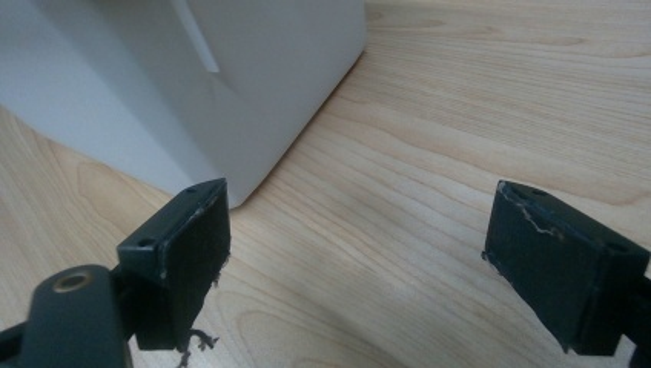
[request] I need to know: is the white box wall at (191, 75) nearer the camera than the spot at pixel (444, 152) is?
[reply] yes
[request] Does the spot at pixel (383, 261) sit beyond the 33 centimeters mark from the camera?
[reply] no
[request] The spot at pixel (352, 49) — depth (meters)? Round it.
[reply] 0.21 meters
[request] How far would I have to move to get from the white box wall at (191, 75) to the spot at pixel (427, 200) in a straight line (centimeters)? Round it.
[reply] 11 centimeters
